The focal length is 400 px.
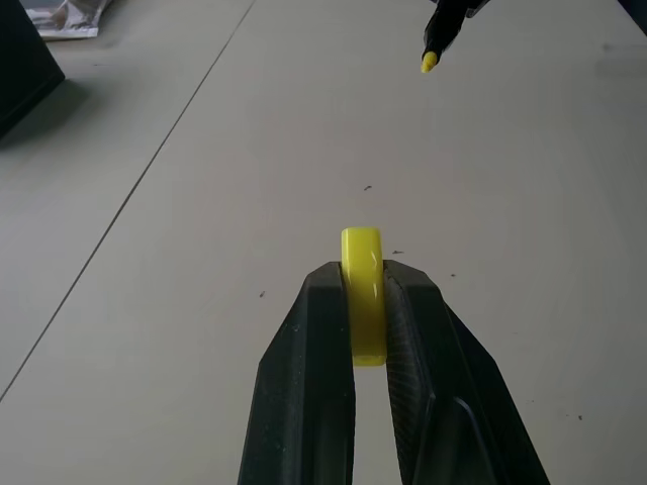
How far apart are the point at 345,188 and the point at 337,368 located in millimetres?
173

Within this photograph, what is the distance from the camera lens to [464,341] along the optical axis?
0.223ft

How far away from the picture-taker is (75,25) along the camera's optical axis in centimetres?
36.6

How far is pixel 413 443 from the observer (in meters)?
0.06

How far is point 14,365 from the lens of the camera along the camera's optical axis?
0.17m

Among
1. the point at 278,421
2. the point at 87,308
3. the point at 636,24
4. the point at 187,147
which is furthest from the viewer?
the point at 636,24

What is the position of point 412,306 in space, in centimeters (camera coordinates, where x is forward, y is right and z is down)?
(7.2, 1.6, 1.1)

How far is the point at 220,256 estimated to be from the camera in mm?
199

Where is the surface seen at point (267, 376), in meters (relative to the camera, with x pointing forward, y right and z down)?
(0.064, -0.009, 0.021)

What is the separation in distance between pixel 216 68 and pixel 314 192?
18.1 centimetres

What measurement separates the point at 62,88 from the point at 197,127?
0.462 ft

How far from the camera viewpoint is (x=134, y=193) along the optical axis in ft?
0.77

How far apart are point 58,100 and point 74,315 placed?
8.48 inches

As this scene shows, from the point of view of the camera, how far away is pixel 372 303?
8.7 cm

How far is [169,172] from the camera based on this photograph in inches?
9.70

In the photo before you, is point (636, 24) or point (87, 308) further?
point (636, 24)

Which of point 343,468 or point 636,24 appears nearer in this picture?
point 343,468

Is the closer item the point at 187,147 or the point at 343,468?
the point at 343,468

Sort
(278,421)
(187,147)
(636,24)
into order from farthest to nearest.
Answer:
(636,24) → (187,147) → (278,421)

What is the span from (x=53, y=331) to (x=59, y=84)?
247 millimetres

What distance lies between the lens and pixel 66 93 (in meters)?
0.32

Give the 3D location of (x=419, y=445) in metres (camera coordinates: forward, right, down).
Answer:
(0.063, 0.015, 0.032)

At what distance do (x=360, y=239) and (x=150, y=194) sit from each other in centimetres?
18.0
